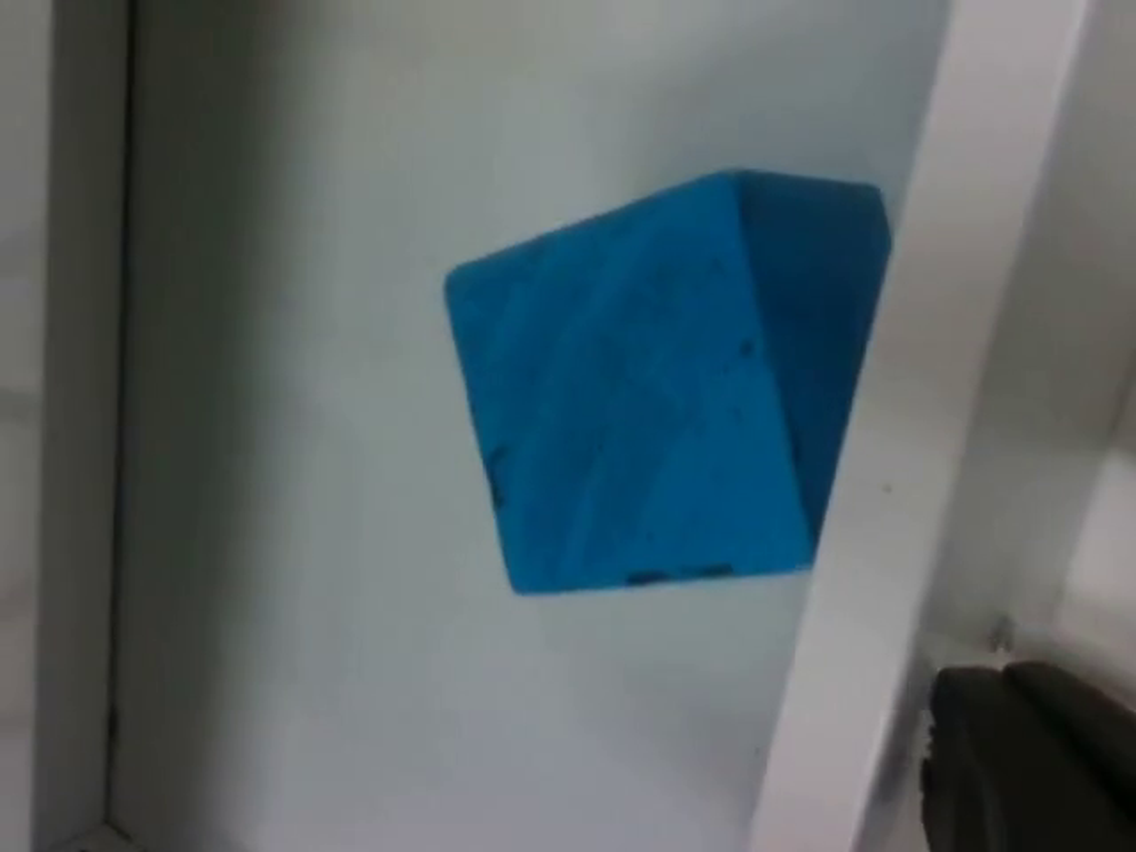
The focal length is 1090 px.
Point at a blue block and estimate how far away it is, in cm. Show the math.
Position in the image: (657, 391)
Edge pixels: (661, 191), (695, 579)
Size in pixels = √((695 - 661)² + (579 - 191)²) = 389 px
Actual size ≈ 5.0 cm
Depth = focal length · actual size / size in pixels = 1090 · 5.0 / 389 = 14.0 cm
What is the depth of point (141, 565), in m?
0.311
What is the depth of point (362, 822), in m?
0.275
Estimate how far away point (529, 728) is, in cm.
24.2
